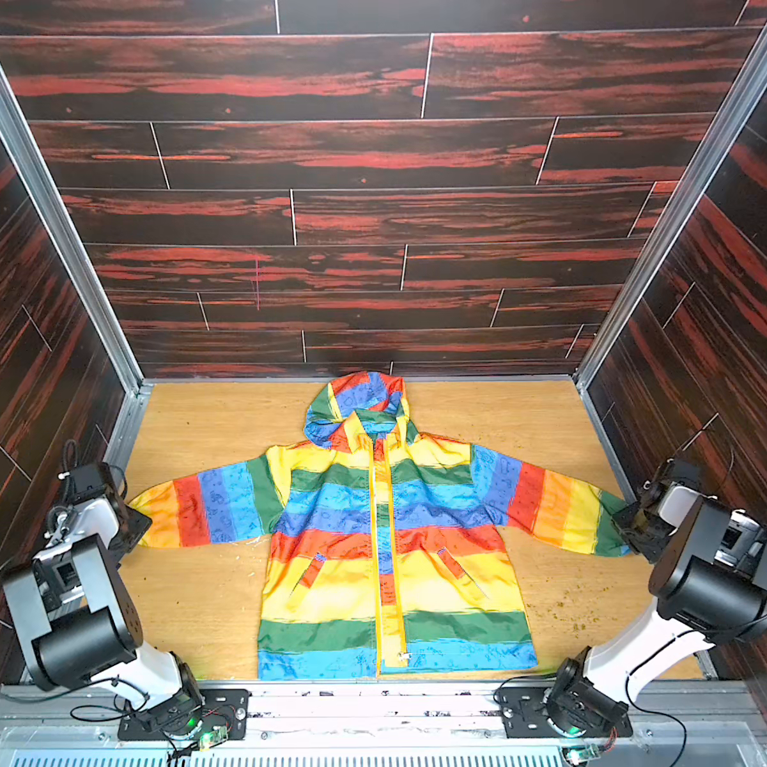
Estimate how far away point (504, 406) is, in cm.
117.0
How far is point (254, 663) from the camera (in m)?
0.800
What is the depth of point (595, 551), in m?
0.922
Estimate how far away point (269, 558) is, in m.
0.912
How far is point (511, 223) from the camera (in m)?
0.923
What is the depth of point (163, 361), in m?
1.209
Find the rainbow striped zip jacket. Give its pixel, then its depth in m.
(379, 539), 0.944 m
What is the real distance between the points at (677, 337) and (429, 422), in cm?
52.3
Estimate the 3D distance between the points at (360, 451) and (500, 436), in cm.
34.6
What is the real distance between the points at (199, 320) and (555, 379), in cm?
91.7
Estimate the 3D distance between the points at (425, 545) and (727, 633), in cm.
49.9
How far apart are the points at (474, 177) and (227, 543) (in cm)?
83.9
